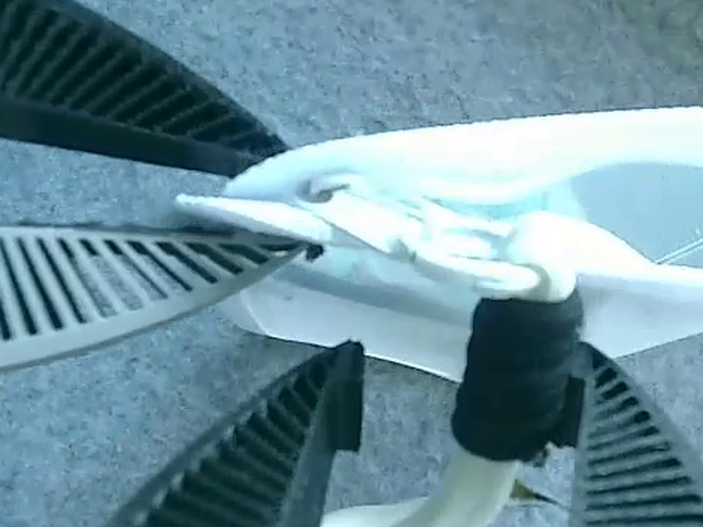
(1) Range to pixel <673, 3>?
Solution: about 38.1 centimeters
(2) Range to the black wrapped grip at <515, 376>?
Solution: about 10.8 centimeters
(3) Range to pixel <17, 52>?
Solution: about 12.2 centimeters
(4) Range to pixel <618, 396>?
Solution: about 10.8 centimeters
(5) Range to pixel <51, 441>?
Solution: about 29.0 centimeters
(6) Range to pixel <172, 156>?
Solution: about 13.0 centimeters
